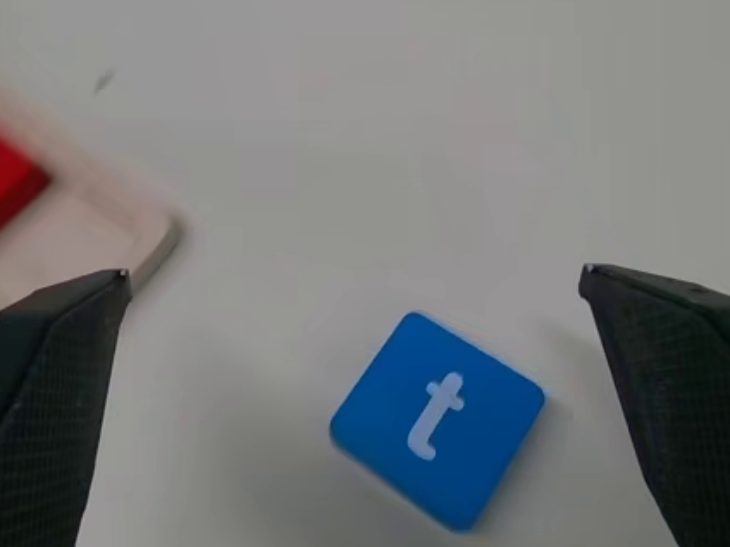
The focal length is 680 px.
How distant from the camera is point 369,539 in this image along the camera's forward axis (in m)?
0.122

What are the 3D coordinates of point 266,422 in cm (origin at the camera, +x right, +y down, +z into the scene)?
(-1.9, 2.8, 13.0)

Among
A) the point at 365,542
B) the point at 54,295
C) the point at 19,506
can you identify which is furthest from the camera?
the point at 365,542

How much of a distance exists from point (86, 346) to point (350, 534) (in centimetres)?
6.3

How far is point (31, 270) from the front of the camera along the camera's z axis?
0.145 m

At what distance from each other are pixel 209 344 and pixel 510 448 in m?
0.061

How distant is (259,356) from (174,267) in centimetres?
2.9

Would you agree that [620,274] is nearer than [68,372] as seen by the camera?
No

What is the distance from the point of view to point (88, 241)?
0.149 m

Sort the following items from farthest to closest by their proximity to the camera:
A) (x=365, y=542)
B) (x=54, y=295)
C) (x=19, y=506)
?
(x=365, y=542), (x=54, y=295), (x=19, y=506)

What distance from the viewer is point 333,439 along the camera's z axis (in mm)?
129

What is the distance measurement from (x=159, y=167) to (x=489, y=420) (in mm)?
95

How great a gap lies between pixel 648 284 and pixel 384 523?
63 mm

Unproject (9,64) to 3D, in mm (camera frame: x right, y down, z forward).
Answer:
(-97, -57, 173)

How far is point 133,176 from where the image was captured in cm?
15.8

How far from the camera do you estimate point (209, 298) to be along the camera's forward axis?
145 millimetres

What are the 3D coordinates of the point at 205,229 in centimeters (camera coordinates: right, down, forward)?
(-3.7, -1.0, 15.4)

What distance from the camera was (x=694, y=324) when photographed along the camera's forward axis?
0.081 metres

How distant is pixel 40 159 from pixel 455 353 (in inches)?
4.26

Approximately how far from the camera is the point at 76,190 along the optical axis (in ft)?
0.508

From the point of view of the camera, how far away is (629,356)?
97mm

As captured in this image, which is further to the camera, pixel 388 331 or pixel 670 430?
pixel 388 331

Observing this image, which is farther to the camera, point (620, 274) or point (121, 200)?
point (121, 200)
